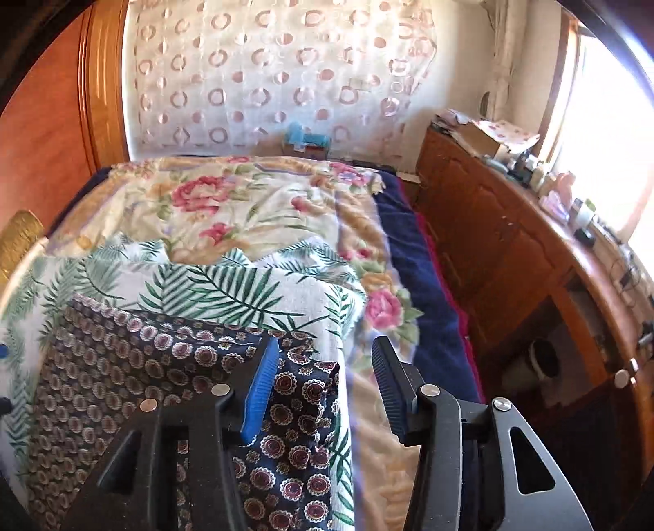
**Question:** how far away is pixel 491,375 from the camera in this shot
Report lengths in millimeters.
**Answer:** That's 1022 mm.

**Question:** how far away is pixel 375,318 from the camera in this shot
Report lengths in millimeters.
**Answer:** That's 603 mm.

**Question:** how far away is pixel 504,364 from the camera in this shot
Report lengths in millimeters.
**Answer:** That's 1009 mm.

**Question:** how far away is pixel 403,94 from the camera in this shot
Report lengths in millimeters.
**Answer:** That's 1342 mm.

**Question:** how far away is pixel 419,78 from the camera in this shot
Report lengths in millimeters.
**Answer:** That's 1241 mm.

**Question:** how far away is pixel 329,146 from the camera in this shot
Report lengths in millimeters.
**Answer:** That's 1552 mm.

